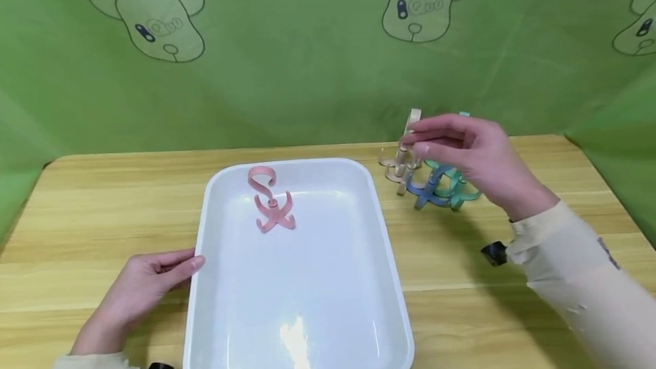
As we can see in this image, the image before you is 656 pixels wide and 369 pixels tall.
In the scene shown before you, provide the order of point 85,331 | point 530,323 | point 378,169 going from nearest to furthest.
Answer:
point 85,331 → point 530,323 → point 378,169

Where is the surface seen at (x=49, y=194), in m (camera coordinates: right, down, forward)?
(-0.477, 0.020, 0.563)

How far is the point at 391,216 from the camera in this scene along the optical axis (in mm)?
537

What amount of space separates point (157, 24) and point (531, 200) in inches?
18.19

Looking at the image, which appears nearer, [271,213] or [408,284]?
[408,284]

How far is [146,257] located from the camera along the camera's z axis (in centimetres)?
39.4

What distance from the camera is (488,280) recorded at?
459 millimetres

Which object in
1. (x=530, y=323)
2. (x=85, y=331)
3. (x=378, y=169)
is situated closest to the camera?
(x=85, y=331)

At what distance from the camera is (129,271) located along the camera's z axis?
0.375m

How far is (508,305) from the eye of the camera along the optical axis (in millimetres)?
442

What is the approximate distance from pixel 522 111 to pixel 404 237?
34.1cm

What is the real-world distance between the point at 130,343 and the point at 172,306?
6.5 centimetres

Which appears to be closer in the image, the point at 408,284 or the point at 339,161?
the point at 408,284

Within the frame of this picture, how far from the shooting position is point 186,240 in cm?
52.0

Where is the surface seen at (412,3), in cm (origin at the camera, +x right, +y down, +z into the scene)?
(10.3, -24.5, 42.3)

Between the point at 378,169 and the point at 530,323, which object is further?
the point at 378,169

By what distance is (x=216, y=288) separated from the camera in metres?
0.443

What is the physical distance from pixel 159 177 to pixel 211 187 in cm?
17.2

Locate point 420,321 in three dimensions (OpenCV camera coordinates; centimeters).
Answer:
(12.3, 20.2, 42.8)

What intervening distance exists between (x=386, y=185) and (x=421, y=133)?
206mm

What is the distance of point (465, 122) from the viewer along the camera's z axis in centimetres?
35.7

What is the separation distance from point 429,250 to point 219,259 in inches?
12.09

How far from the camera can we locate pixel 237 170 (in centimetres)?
51.6
